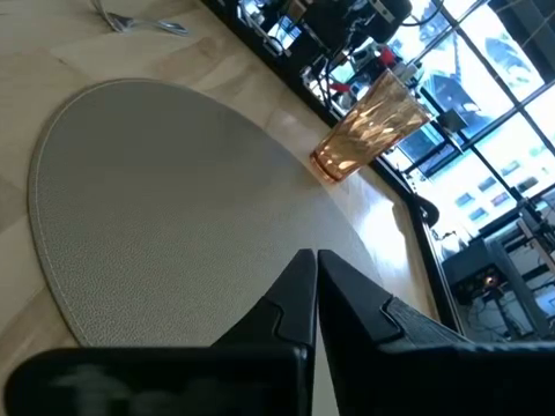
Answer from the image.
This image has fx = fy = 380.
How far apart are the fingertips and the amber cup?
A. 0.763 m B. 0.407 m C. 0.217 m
B
